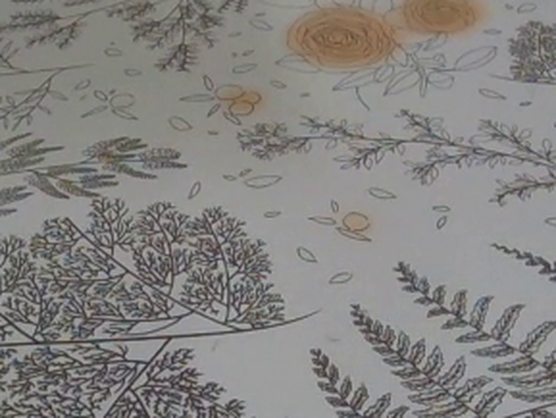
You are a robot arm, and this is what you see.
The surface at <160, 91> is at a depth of 26.4 cm.
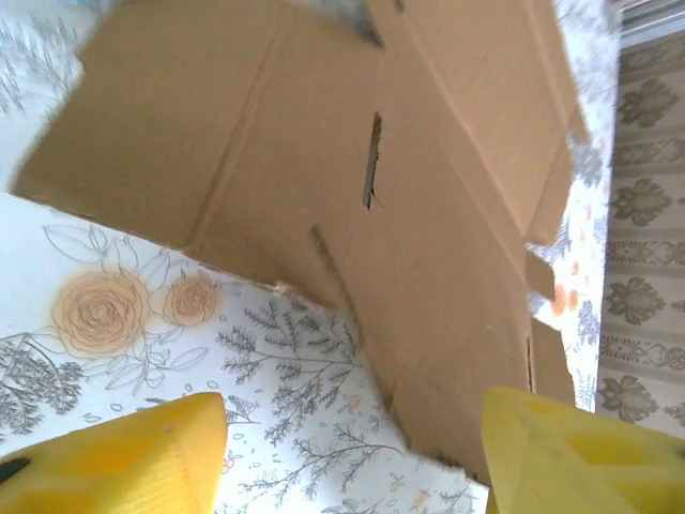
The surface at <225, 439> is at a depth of 9.4 cm.
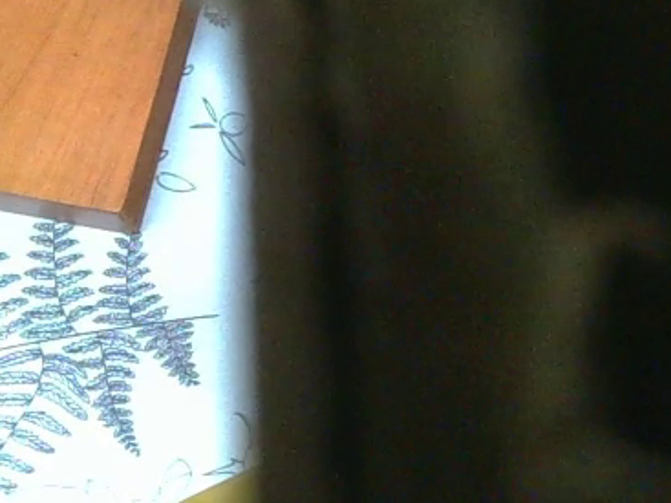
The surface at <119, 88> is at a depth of 16.3 cm.
